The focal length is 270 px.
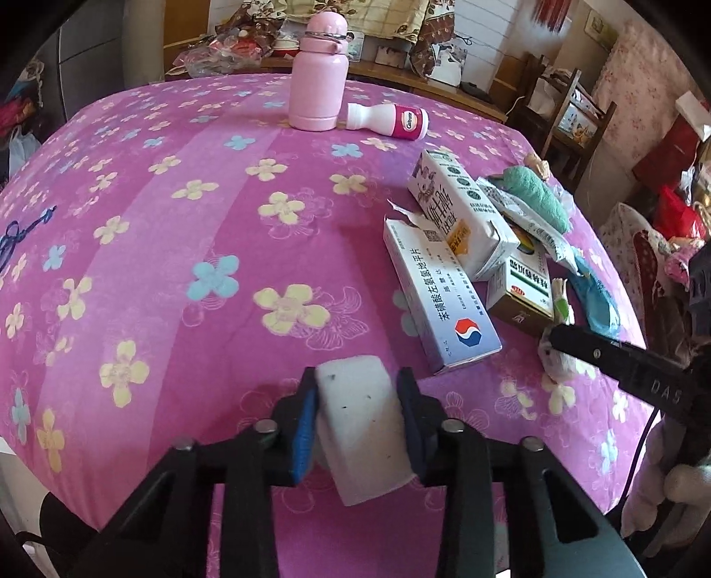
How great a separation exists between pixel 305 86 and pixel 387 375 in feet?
1.066

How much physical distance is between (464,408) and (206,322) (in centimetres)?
16.0

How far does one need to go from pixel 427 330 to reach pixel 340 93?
310 mm

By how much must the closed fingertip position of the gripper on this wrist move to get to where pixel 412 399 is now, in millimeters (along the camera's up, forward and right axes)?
(0, -35, 22)

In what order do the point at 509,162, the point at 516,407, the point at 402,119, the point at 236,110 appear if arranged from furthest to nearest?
the point at 509,162 > the point at 236,110 > the point at 402,119 > the point at 516,407

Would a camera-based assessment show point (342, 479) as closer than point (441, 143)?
Yes

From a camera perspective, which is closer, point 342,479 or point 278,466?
point 278,466

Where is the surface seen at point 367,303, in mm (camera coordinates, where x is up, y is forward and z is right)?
(1, 171, 8)

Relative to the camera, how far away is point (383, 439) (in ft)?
0.308

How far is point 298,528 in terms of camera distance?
9.6 cm

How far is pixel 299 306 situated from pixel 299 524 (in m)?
0.123

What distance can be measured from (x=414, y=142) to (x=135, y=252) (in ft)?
1.190

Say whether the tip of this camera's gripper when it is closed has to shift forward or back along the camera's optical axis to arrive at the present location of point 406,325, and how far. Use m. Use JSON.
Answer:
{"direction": "forward", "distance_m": 0.037}

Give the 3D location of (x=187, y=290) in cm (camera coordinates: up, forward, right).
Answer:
(1.0, 15.1, -10.7)

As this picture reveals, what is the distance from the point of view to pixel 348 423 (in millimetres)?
96

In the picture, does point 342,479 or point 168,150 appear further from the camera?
point 168,150

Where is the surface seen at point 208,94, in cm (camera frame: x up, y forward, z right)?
(43.6, 37.4, -30.3)

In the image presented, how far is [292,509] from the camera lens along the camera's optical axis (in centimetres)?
10.1

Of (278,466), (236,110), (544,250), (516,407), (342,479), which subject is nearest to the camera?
(278,466)

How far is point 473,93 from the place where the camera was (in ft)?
3.636

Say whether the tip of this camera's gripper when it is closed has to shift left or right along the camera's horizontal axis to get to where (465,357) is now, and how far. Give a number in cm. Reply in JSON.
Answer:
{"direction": "right", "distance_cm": 6.3}

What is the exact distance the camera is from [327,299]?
167 mm

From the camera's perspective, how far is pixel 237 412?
0.399 ft

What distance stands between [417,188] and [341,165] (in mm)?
85

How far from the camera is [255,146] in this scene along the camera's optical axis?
0.844 ft

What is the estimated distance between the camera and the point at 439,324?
0.150m

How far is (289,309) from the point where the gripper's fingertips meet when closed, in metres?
0.058
